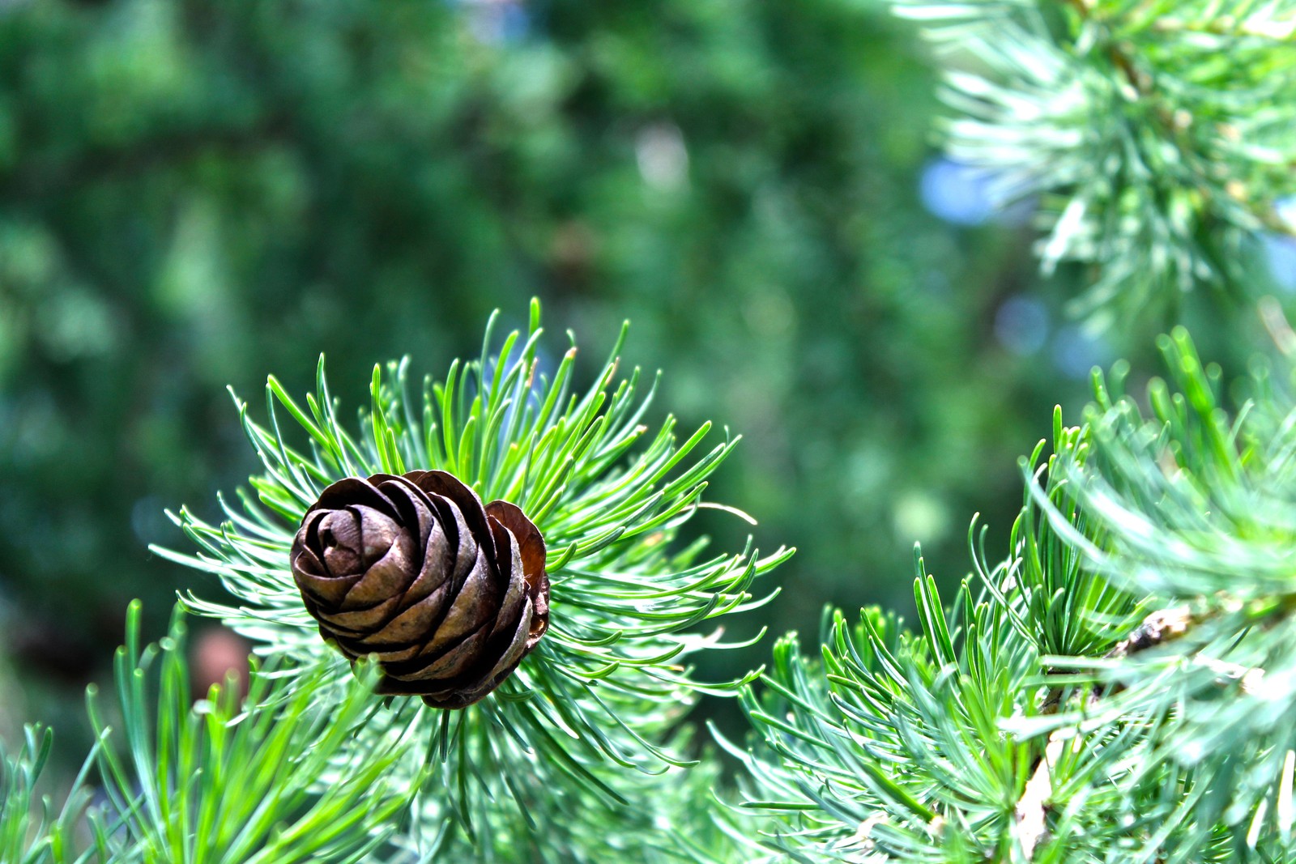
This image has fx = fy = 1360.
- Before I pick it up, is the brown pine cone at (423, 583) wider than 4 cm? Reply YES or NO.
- NO.
